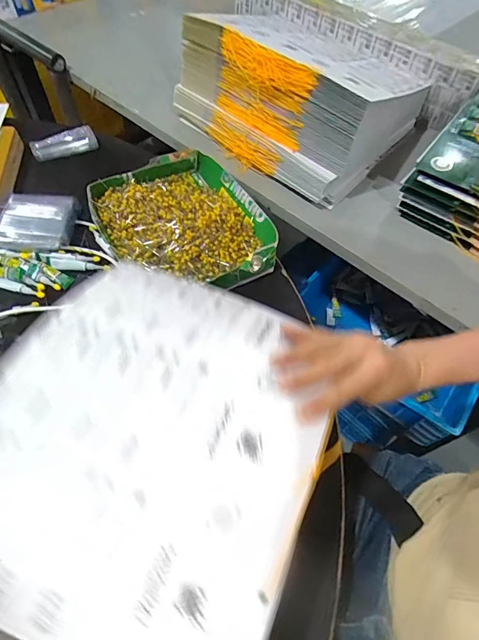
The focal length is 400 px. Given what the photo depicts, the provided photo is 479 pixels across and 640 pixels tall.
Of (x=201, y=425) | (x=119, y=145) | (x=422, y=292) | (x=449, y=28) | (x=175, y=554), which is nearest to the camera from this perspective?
(x=175, y=554)

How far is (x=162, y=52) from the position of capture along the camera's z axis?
114.8 cm

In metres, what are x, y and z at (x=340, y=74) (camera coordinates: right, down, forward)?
(0.159, -0.385, 0.624)

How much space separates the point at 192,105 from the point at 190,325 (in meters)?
0.526

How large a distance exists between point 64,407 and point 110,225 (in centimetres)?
35.0

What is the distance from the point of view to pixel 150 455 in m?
0.312

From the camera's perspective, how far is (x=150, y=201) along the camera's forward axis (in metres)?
0.618

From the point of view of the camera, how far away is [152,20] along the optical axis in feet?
3.675

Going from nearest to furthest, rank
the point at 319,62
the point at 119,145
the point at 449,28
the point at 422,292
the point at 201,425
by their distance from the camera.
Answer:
the point at 201,425, the point at 422,292, the point at 319,62, the point at 119,145, the point at 449,28

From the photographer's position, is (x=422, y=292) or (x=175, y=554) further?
(x=422, y=292)

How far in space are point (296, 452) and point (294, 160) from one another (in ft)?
1.581

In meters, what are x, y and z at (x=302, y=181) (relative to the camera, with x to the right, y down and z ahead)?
(0.101, -0.222, 0.638)

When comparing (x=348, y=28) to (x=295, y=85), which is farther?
(x=348, y=28)

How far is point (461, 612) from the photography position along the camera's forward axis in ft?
0.690

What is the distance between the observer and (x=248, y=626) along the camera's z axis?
0.904ft

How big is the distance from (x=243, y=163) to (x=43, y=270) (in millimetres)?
373

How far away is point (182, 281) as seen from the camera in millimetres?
455

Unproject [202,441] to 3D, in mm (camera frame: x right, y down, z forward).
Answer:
(-30, 97, 318)

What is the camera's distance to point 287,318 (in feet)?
1.403

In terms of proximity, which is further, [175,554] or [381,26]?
[381,26]

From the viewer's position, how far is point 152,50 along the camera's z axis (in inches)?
44.88

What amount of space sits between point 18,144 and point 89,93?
0.235 meters

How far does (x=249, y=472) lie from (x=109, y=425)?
0.119 meters
